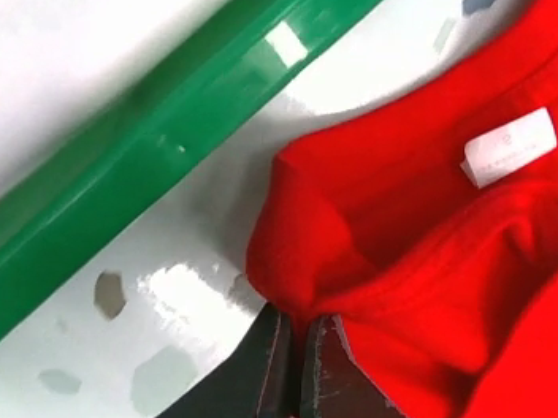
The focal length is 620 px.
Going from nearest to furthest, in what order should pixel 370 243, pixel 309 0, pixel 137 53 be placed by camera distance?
pixel 309 0 < pixel 137 53 < pixel 370 243

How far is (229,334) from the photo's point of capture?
0.186m

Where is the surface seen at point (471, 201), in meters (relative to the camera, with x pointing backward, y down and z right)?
(-0.174, -0.002, 0.056)

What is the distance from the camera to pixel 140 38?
0.151 meters

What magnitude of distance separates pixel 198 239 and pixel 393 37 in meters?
0.078

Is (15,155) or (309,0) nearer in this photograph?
(309,0)

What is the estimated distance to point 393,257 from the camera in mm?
175

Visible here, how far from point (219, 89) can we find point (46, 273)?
0.043 m

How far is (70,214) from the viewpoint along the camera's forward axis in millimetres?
105

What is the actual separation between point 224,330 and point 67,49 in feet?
0.290

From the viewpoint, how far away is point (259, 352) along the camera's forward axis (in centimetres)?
11.0

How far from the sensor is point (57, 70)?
148 mm

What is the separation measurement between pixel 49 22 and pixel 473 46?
0.113m

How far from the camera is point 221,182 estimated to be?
172 mm

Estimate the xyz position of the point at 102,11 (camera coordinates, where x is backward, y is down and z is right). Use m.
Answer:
(-0.147, -0.046, -0.041)

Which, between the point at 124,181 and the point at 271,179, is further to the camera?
the point at 271,179

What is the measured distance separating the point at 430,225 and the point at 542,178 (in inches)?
1.53

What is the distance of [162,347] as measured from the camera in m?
0.182

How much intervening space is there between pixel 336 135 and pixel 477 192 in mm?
45

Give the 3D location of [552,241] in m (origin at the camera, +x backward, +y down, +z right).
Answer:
(-0.180, 0.010, 0.083)

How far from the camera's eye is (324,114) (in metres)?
0.173

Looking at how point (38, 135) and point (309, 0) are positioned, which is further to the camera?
point (38, 135)

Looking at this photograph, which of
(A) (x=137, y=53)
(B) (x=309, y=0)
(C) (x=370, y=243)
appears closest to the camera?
(B) (x=309, y=0)
